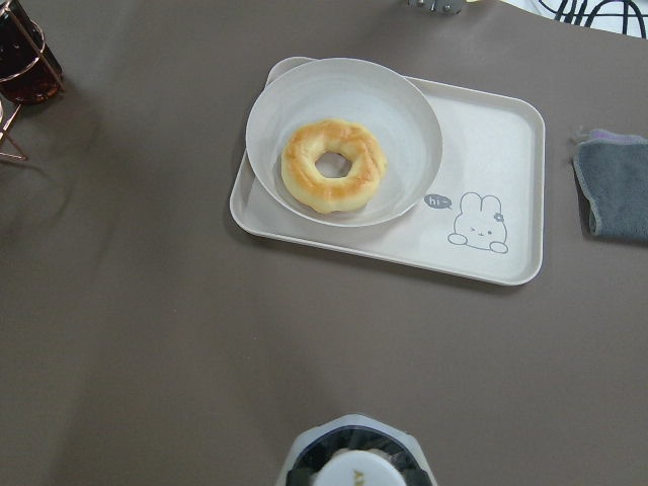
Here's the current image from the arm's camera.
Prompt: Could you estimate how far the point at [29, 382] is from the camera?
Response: Around 394 mm.

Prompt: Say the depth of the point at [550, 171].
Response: The point at [550, 171] sits about 503 mm away.

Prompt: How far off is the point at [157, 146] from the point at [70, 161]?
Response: ~87 mm

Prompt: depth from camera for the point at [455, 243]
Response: The depth is 463 mm.

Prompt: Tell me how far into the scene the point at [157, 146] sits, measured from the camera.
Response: About 487 mm from the camera.

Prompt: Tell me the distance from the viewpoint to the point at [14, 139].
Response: It's roughly 482 mm from the lens.

